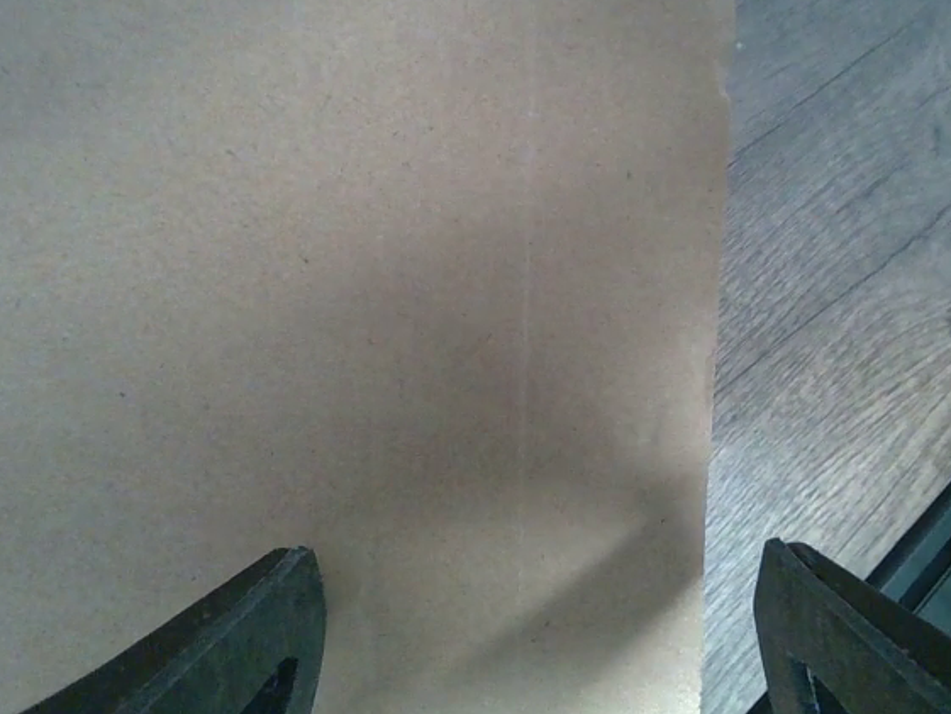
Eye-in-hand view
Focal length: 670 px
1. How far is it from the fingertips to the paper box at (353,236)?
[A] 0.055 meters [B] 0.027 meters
[A]
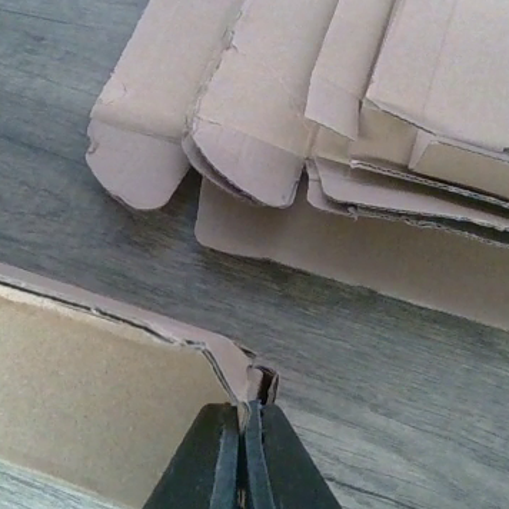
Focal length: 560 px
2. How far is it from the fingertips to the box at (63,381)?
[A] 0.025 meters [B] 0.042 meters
[B]
